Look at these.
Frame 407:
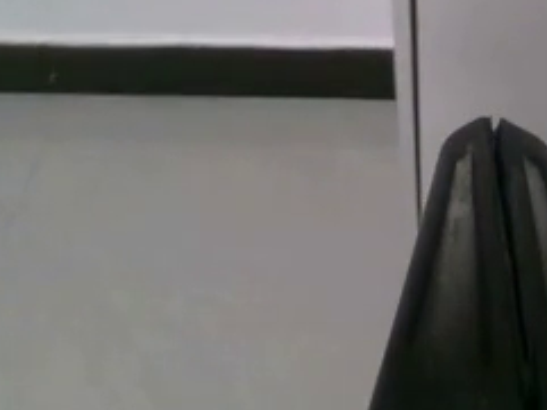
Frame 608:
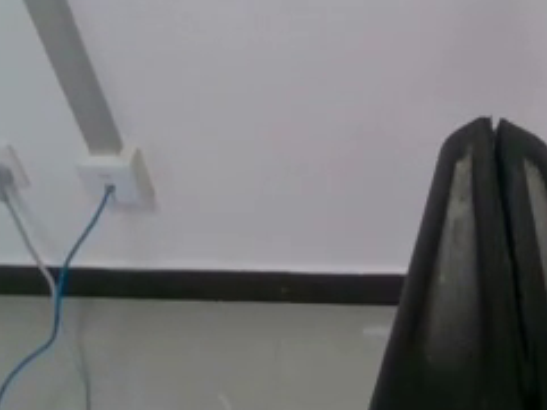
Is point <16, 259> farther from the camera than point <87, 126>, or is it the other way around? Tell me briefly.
Point <16, 259>, I'd say.
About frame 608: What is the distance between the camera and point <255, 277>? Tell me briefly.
Somewhere near 1002 millimeters.
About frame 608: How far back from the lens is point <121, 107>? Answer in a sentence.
Point <121, 107> sits about 835 millimeters away.
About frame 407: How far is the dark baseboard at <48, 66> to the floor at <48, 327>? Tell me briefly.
Around 245 millimeters.
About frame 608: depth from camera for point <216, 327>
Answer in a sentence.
The camera is 1029 millimeters from point <216, 327>.
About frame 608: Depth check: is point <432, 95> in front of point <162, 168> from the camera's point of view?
yep
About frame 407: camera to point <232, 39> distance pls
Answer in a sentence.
It's 688 millimeters away.
